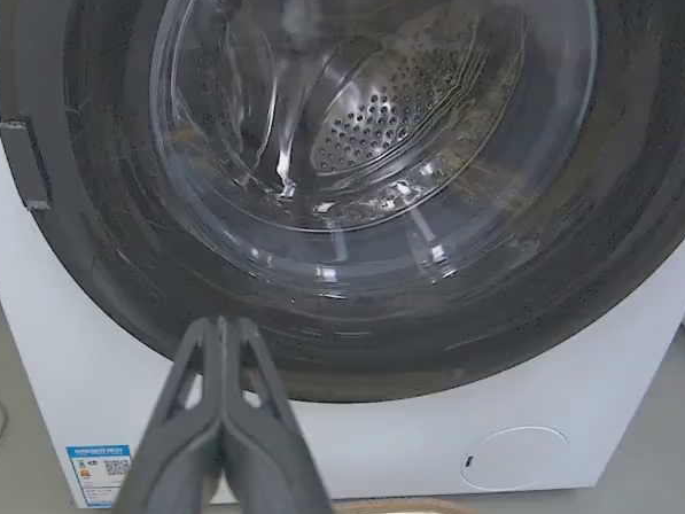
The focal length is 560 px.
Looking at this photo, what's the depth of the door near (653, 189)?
43.5cm.
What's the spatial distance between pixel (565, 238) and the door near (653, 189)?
6.3cm.
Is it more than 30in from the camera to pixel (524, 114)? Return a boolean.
False
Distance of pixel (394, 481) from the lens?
63.5cm.
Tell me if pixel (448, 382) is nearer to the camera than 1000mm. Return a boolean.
True
